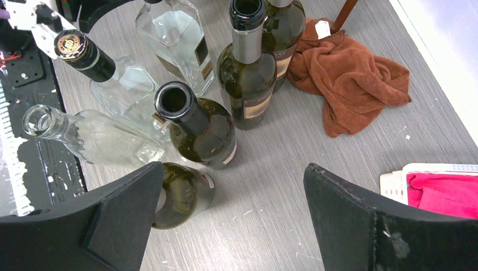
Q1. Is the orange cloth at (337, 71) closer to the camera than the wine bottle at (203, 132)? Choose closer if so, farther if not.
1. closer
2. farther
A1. 2

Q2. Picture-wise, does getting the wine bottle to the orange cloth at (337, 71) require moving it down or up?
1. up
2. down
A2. 1

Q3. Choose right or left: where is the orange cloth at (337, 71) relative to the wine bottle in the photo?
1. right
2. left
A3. 1

